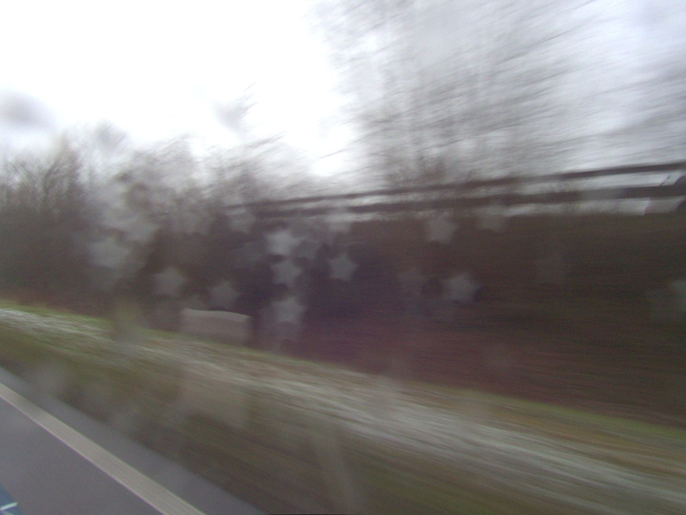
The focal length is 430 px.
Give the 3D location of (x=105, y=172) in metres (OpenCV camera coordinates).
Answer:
(-11.59, -4.02, 20.09)

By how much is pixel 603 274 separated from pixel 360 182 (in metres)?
5.71

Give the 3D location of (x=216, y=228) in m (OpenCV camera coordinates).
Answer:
(-3.95, -0.87, 13.11)

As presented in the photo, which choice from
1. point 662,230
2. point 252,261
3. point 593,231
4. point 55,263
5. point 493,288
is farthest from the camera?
point 55,263

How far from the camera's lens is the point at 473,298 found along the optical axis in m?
8.92

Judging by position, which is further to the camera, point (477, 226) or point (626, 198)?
point (477, 226)

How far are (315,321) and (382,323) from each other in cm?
175

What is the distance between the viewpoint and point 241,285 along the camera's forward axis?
461 inches

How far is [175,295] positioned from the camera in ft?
46.8

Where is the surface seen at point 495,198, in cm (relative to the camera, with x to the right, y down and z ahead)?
(272, -102, 787)

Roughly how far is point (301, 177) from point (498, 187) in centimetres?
588

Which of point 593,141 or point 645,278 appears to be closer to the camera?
point 593,141

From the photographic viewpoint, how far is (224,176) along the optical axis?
14602 mm

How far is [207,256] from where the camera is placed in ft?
39.0

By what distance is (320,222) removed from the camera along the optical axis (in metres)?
10.8

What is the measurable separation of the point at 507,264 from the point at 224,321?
771 centimetres

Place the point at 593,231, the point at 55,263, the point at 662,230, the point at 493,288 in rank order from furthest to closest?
the point at 55,263 → the point at 493,288 → the point at 662,230 → the point at 593,231

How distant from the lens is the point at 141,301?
16215 mm

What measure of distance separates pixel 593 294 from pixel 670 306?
1066 millimetres

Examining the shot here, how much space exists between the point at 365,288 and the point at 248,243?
3618 mm

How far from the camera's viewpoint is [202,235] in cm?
1260

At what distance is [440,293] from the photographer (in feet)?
30.7
